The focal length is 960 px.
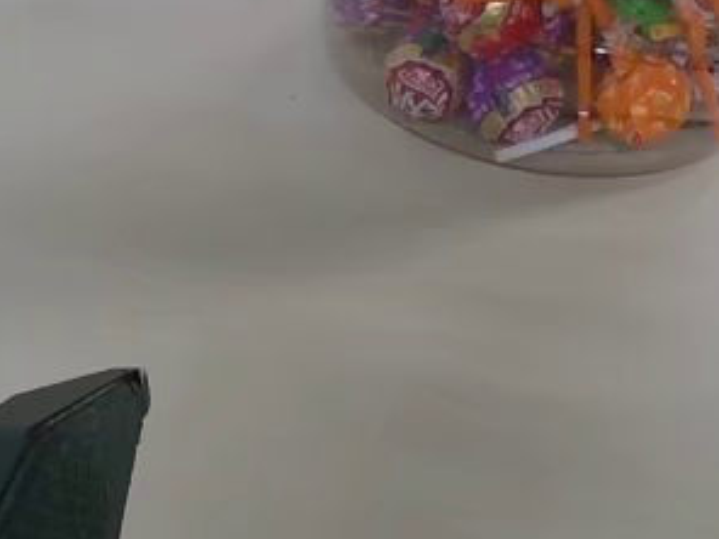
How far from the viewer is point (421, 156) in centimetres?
26.1

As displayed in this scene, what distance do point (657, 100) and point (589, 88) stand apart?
1.6cm

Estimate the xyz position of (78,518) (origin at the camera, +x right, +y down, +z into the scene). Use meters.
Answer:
(-0.024, 0.021, 0.082)

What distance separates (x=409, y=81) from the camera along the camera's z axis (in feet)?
0.82

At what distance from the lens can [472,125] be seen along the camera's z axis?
24.8cm

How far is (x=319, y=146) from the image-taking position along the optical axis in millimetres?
262

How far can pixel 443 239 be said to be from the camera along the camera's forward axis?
0.23 m

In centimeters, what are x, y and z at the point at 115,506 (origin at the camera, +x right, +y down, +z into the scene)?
(-2.4, 2.3, 9.2)

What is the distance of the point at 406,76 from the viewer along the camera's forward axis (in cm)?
25.0

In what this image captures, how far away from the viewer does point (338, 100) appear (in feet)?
0.92

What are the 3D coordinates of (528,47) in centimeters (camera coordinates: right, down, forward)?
(4.0, -5.2, 23.0)

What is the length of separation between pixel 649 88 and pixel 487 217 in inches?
1.94

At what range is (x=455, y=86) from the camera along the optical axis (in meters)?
0.24

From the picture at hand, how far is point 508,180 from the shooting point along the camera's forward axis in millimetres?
254
